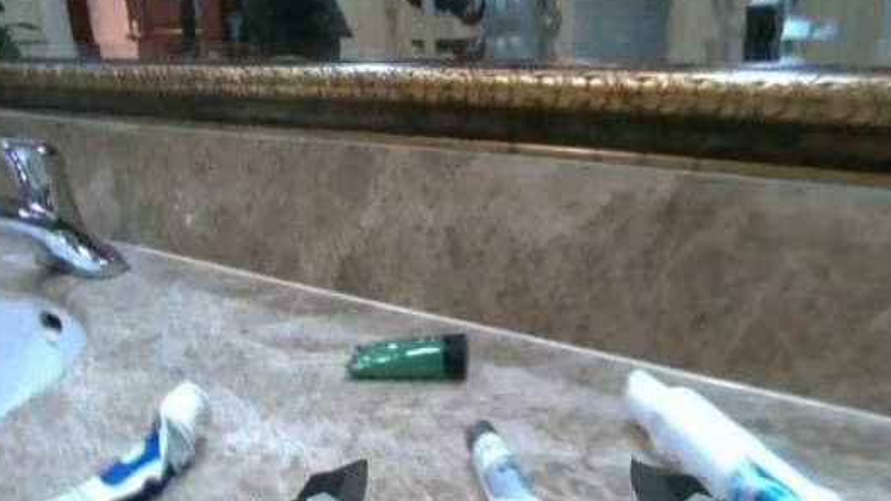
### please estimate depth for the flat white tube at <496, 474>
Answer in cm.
33.0 centimeters

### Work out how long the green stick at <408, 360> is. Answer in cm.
9.6 centimeters

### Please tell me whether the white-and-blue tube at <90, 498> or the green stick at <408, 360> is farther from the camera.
the green stick

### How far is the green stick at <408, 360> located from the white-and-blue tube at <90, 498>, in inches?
8.6 inches

